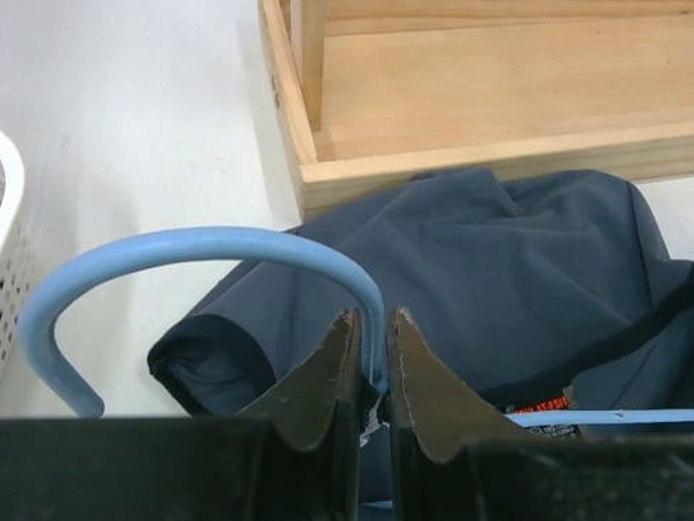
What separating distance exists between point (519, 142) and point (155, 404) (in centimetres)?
29.5

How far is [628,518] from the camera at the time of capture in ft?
0.098

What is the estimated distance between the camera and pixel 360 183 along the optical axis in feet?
1.213

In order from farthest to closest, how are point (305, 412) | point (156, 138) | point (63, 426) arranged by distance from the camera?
1. point (156, 138)
2. point (305, 412)
3. point (63, 426)

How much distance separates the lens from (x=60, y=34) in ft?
1.668

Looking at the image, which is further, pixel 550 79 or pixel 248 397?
pixel 550 79

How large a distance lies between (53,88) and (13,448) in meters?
0.512

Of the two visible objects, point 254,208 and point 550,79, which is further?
point 550,79

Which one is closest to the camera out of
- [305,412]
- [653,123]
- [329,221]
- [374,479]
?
[305,412]

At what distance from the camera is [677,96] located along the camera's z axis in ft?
1.656

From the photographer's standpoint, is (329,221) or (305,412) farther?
(329,221)

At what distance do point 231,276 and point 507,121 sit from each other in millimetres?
276

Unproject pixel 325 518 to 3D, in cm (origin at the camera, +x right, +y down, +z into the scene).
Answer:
(-0.3, 3.3, 7.1)

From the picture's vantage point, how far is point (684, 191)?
0.441m

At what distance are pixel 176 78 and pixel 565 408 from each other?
1.330ft

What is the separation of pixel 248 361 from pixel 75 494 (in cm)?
26.6

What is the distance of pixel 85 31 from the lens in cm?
51.4

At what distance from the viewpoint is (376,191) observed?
37.9 centimetres

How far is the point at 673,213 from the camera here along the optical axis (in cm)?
42.7

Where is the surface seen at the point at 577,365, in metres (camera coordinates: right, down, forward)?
(0.127, 0.058, 0.300)

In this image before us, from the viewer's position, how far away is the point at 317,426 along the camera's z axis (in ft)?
0.250

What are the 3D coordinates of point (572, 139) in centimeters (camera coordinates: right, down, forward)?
(16.5, -8.9, 39.5)

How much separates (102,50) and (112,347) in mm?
300
